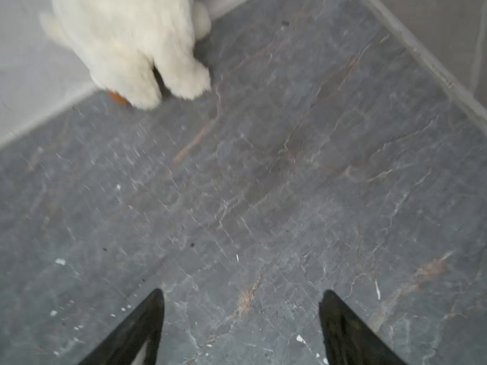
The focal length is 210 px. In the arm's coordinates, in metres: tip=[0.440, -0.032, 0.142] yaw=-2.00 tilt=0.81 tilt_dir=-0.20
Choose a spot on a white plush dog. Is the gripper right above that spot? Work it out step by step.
White plush dog: at (126, 34)
Going straight down, the gripper lands at: (274, 275)
Error right in the image ≈ -0.122 m
Error up in the image ≈ 0.202 m
Image right, in the arm's axes = (cos(yaw), sin(yaw)) = (cos(-2.00), sin(-2.00)) = (-0.416, -0.909)
Image up, in the arm's axes = (-sin(yaw), cos(yaw)) = (0.909, -0.416)
Move = error right × image right + error up × image up = -0.122 × (-0.416, -0.909) + 0.202 × (0.909, -0.416) = (0.234, 0.027) m
Target = tip + move = (0.440, -0.032) + (0.234, 0.027) = (0.674, -0.005) m
Length of the move = √(0.234² + 0.027²) = 0.236 m
Lined up (within 0.02 m)? 0.236 ≥ 0.02, so no
